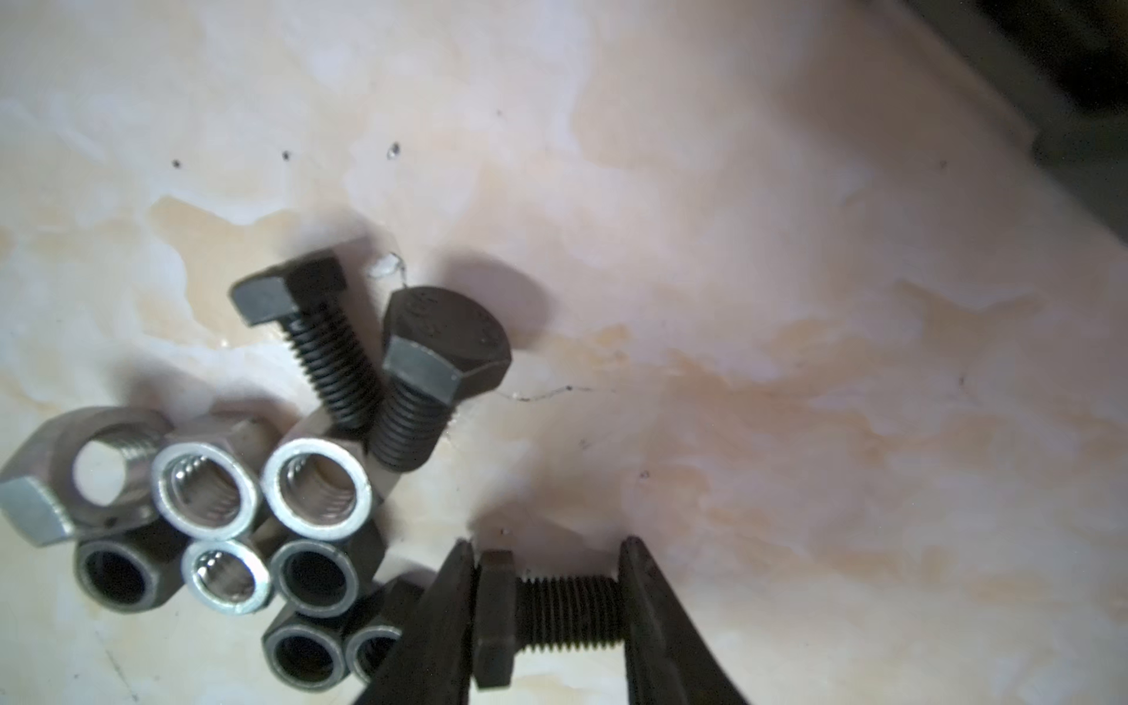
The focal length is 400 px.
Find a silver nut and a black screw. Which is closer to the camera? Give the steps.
Silver nut: at (209, 461), depth ≈ 8.9 cm
Black screw: at (291, 292), depth ≈ 6.7 cm
Comparison: 6.7 < 8.9
Closer to the camera: black screw
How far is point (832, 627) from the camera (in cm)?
10.0
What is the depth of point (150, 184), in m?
0.081
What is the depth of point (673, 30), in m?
0.069
